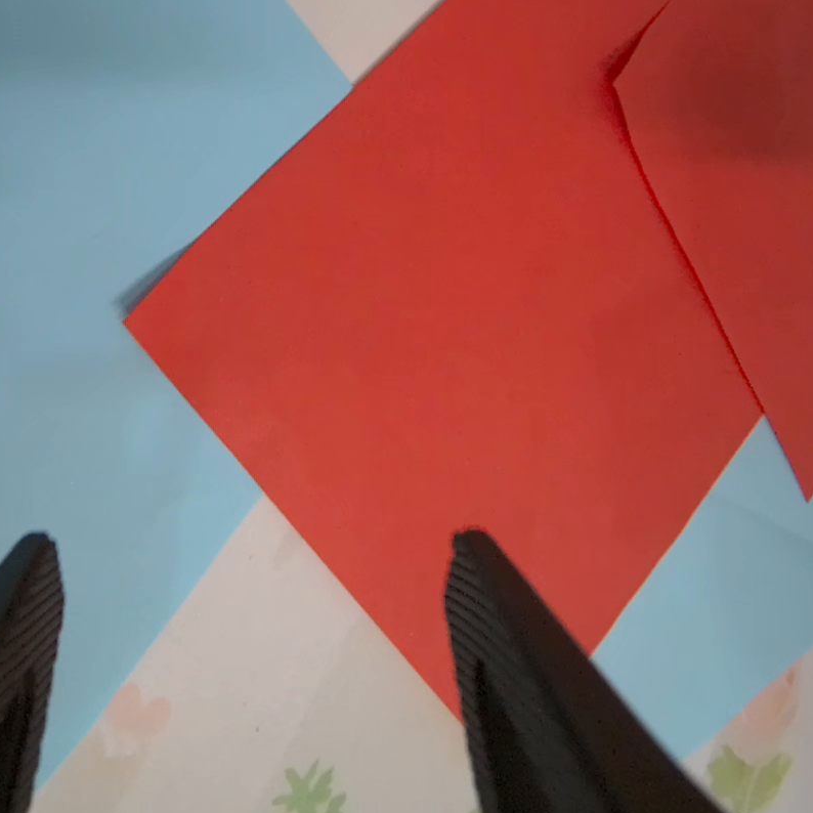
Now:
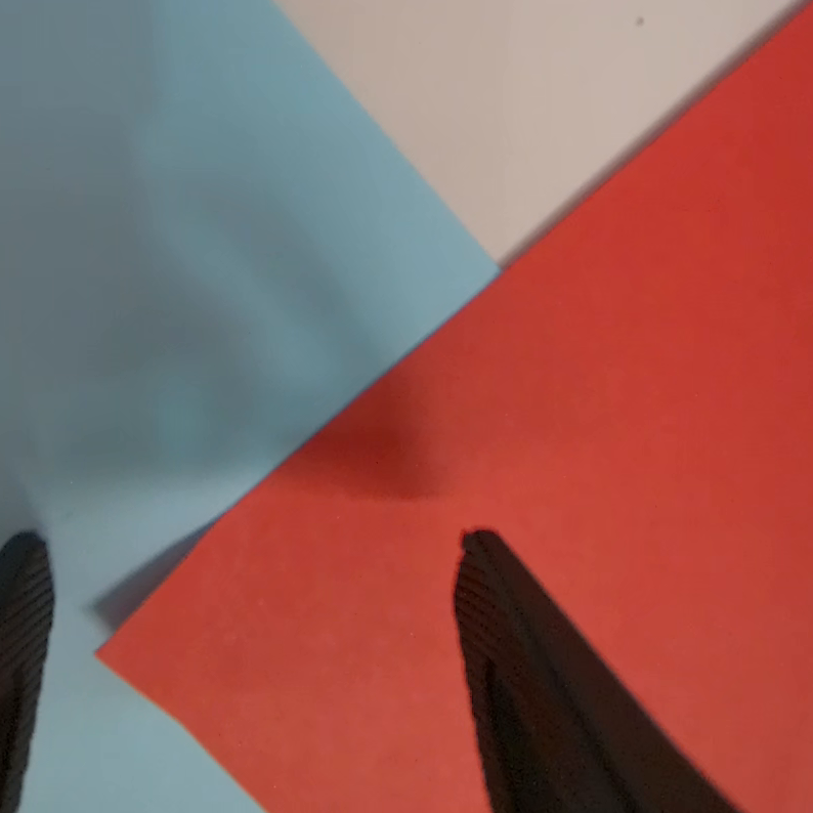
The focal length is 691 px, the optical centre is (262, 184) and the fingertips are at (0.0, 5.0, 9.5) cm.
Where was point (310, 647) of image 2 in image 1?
[252, 330]
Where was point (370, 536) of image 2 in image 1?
[287, 257]
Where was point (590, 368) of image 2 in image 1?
[410, 150]
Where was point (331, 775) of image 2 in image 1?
[267, 421]
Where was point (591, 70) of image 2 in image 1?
out of view
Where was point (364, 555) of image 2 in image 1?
[284, 270]
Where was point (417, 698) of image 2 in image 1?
[319, 368]
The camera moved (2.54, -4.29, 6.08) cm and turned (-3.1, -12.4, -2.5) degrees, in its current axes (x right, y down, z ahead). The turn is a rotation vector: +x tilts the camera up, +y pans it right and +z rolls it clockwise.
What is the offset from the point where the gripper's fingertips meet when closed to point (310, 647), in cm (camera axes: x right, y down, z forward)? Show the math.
In image 1: (252, 330)
Lens distortion: small
Without the rotation = (252, 330) rotated by (3.1, 12.4, 2.5) degrees = (397, 296)
Parallax in y = 296 − 647 = -351 px
Pixels from centre = 296 − 184 = 112 px
Depth = (focal length × move down − pixels from centre × move ahead) / parallax = (691 × (-4.29) − 112 × 6.08) / (-351) = (-2964.39 − 680.96) / (-351) = -3645.35 / (-351) = 10.4 cm
Right of the camera ≈ 0.7 cm
Down from the camera ≈ 6.5 cm
From the fingertips = (right, down, depth) − fingertips = (0.7, 6.5, 10.4) − (0.0, 5.0, 9.5) = (0.7, 1.5, 0.9) cm
Is that point where the fingertips would close? maybe
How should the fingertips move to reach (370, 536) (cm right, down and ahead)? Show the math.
In image 1: (287, 257)
Lens distortion: small
Without the rotation = (287, 257) rotated by (3.1, 12.4, 2.5) degrees = (437, 225)
Parallax in y = 225 − 536 = -311 px
Pixels from centre = 225 − 184 = 41 px
Depth = (focal length × move down − pixels from centre × move ahead) / parallax = (691 × (-4.29) − 41 × 6.08) / (-311) = (-2964.39 − 249.28) / (-311) = -3213.67 / (-311) = 10.3 cm
Right of the camera ≈ 1.6 cm
Down from the camera ≈ 4.9 cm
From the fingertips = (right, down, depth) − fingertips = (1.6, 4.9, 10.3) − (0.0, 5.0, 9.5) = (1.6, -0.1, 0.8) cm
Is that point where the fingertips would close? maybe
